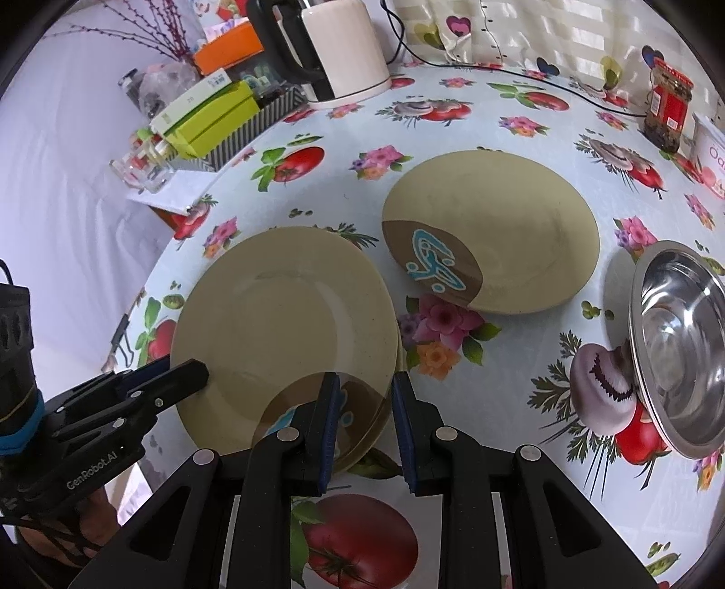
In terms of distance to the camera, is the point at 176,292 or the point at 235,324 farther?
the point at 176,292

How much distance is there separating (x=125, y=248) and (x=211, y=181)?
764mm

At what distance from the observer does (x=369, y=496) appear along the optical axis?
12.4 centimetres

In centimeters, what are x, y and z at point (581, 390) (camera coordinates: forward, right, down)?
(11.2, 12.0, 4.5)

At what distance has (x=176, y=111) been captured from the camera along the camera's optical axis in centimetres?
29.2

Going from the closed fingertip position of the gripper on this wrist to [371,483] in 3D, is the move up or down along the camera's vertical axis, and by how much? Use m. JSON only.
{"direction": "down", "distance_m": 0.056}

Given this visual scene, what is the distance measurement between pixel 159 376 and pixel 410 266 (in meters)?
0.156

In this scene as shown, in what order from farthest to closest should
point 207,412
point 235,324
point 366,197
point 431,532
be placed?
1. point 366,197
2. point 235,324
3. point 207,412
4. point 431,532

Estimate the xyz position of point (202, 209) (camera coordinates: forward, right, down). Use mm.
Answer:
(316, -215, -134)

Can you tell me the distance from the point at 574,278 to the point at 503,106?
26.9cm

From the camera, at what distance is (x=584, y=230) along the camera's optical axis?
0.435 ft

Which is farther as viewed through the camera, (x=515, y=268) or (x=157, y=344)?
(x=157, y=344)

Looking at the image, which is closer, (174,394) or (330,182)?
(174,394)

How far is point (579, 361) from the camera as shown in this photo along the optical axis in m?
0.119

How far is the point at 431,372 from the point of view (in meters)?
0.146

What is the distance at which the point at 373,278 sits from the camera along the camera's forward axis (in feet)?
0.456

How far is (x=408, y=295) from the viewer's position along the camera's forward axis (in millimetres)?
170

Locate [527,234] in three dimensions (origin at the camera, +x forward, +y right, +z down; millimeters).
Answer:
(154, 107, -48)

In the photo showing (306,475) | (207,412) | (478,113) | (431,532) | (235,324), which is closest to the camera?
(306,475)

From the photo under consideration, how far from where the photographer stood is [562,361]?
123mm

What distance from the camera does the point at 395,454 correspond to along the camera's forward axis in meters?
0.132

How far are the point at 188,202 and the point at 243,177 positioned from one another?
0.409 feet

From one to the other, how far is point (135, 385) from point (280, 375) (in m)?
0.103

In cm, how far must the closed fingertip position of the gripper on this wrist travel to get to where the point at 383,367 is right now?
1.4

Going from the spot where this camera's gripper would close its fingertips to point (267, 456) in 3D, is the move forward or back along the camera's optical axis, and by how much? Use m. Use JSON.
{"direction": "back", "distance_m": 0.063}

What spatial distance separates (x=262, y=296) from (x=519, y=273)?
0.156 meters

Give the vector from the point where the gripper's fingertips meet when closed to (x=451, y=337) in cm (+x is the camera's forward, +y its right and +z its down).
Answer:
(2.1, 5.0, -2.0)
